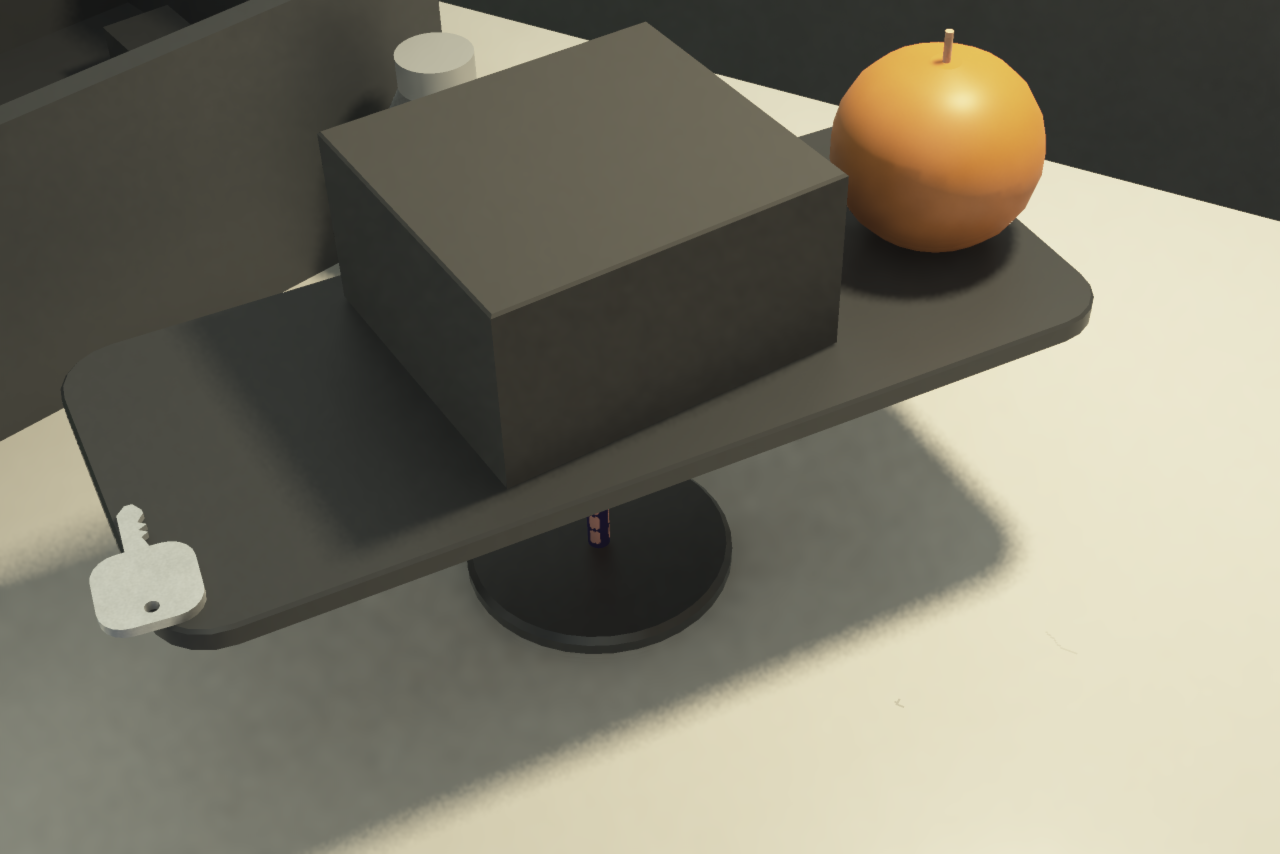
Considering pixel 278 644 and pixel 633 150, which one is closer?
pixel 633 150

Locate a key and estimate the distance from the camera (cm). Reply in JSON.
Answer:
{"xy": [145, 582], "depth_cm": 45.1}

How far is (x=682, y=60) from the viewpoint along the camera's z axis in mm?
527

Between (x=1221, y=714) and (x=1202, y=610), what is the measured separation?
0.141 ft

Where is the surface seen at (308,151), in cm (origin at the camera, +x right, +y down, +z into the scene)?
(-12.9, -10.7, 67.9)

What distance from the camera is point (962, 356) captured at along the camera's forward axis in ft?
1.693

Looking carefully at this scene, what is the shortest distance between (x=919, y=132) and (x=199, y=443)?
226mm

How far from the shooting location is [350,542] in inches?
18.28

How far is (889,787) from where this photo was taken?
521 millimetres

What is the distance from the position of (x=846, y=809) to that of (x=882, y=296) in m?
0.155

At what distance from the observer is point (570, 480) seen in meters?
0.480

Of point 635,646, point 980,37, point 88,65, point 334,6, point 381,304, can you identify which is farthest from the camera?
point 980,37

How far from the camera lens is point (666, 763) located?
52.9 cm

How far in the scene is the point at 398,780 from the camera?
20.71 inches

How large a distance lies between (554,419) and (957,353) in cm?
12.7

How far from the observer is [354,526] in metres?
0.469

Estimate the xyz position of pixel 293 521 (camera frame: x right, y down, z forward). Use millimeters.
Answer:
(-93, 25, 470)
